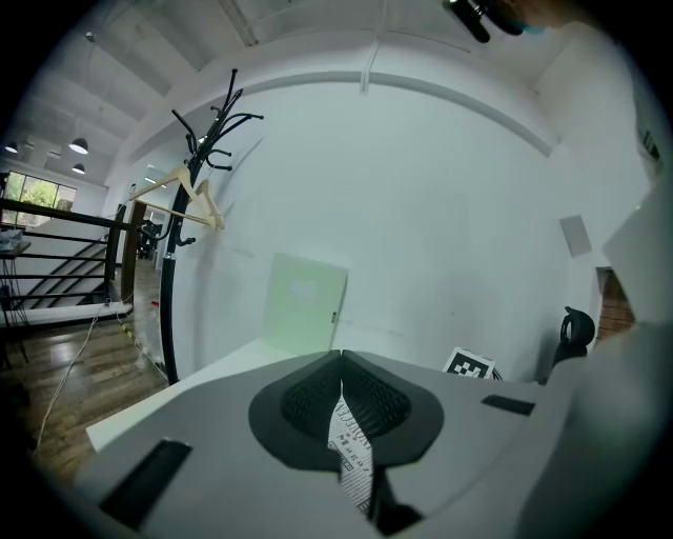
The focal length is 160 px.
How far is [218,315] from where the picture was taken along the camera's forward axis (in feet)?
2.038

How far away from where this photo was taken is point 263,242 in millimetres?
596

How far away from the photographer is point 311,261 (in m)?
0.476

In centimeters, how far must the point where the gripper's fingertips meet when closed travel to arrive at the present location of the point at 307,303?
38.6

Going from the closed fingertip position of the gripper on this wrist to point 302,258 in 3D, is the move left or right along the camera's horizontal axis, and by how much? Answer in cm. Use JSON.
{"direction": "left", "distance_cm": 11.9}

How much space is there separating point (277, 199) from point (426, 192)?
588 mm

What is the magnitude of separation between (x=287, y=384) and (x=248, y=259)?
650mm

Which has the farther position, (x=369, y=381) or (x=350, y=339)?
(x=350, y=339)

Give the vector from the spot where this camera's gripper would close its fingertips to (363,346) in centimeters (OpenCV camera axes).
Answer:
(7.9, 21.4, 42.0)

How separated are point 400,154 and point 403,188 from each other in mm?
167

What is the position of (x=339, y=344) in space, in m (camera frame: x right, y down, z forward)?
(0.001, 0.264, 0.542)

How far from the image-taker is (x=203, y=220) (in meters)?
0.395

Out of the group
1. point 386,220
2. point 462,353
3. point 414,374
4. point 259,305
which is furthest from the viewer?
point 259,305

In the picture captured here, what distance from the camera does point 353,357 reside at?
0.095 m

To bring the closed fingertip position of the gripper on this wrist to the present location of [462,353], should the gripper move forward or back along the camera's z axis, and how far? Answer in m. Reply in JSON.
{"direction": "forward", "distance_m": 0.076}

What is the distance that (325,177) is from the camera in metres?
0.571

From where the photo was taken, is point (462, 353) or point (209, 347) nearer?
point (462, 353)

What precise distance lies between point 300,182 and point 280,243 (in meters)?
0.261

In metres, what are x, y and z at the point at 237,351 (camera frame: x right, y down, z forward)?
(-0.303, 0.238, 0.399)

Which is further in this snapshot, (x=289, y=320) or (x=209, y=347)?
(x=209, y=347)

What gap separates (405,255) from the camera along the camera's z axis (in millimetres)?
526

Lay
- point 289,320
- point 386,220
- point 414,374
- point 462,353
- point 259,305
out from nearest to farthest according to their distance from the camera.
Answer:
1. point 414,374
2. point 462,353
3. point 289,320
4. point 386,220
5. point 259,305

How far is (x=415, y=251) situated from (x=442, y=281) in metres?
0.145

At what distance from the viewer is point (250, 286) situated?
59.8cm

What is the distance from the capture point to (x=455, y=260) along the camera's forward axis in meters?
0.502

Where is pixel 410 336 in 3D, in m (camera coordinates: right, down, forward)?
(0.253, 0.229, 0.511)

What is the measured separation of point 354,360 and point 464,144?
0.942 meters
